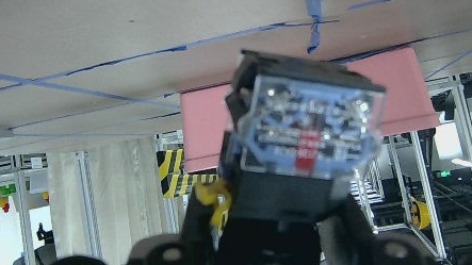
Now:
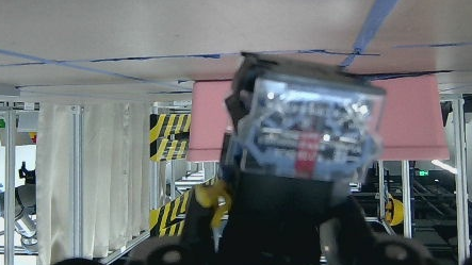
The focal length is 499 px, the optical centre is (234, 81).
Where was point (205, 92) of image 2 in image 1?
[192, 103]
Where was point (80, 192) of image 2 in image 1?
[97, 239]
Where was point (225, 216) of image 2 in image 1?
moved
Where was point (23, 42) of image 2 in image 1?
out of view
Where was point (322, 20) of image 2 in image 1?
out of view
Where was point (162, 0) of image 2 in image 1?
out of view
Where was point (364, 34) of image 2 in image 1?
out of view
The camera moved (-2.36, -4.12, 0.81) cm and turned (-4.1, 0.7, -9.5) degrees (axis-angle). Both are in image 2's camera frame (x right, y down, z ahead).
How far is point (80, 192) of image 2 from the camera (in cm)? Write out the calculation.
Same point in image 1: (97, 239)
Lens distortion: small
With the camera's turn undone = (97, 239) rotated by (4.1, -0.7, 9.5) degrees = (72, 176)
Shift in y = 176 - 192 = -16 px
Pixels from centre = 176 - 81 = 95 px
Depth = (focal length * move down - pixels from centre * move ahead) / shift = (499 * (-4.12) - 95 * 0.81) / (-16) = (-2055.88 - 76.95) / (-16) = -2132.83 / (-16) = 133.3 cm
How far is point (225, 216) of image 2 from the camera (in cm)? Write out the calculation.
Same point in image 1: it moved, so can't triangulate
Estimated depth: about 13.8 cm
